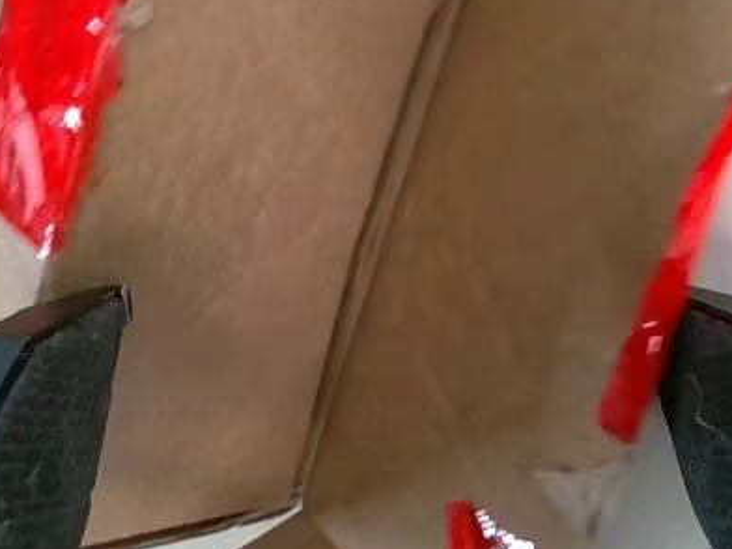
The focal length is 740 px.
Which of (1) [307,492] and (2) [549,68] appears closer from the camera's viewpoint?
(2) [549,68]

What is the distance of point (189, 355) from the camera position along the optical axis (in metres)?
0.11

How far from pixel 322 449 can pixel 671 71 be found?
87 mm

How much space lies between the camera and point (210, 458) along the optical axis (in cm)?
12.2

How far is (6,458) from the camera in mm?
64

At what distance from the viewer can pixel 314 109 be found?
10.7cm

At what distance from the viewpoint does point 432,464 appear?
0.12 metres

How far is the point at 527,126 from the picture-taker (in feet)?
0.35

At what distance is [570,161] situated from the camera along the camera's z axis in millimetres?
99

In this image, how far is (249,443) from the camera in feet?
0.42

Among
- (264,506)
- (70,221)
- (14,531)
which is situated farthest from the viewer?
(264,506)

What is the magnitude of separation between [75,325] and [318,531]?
7.6 centimetres

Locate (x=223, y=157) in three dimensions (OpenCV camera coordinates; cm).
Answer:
(-1.9, -1.6, 9.8)

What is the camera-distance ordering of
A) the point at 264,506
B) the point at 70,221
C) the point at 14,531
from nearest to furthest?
the point at 14,531, the point at 70,221, the point at 264,506

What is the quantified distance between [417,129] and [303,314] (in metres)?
0.04

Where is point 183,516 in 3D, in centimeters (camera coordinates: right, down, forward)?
(-3.0, 4.0, 12.3)

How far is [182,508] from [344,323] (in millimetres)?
41

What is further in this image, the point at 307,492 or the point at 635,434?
the point at 307,492

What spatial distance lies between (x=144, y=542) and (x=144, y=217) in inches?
2.23

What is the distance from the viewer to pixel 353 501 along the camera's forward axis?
0.428ft

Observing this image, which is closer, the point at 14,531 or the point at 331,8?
the point at 14,531

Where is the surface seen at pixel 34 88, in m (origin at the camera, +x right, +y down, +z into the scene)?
(-0.042, -0.023, 0.090)
